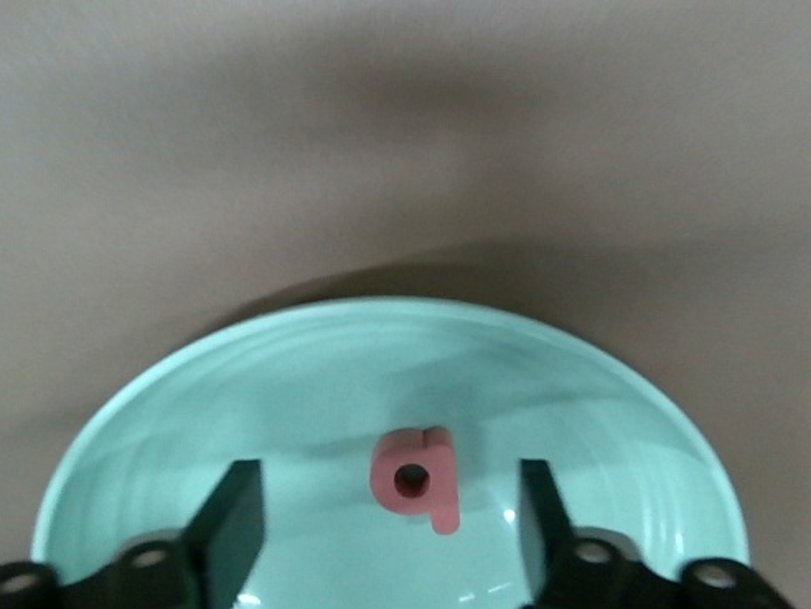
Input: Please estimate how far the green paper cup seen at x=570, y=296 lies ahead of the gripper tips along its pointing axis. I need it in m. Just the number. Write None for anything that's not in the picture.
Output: None
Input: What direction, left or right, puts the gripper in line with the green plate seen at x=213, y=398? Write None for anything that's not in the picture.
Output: left
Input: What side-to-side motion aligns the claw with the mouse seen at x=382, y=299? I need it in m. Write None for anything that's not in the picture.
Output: None
